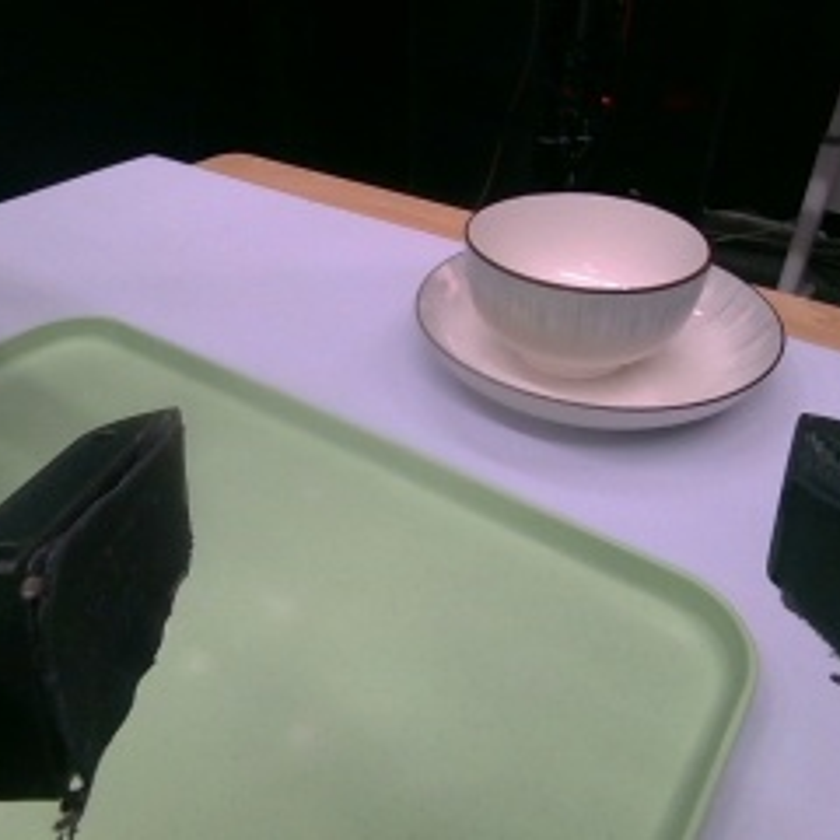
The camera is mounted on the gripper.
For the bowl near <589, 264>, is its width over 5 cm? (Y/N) Y
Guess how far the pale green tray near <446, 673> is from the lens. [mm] 246 mm
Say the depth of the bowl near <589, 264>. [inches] 15.7 in
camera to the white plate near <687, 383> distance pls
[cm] 36.6 cm
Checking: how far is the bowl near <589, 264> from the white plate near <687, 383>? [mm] 81 mm
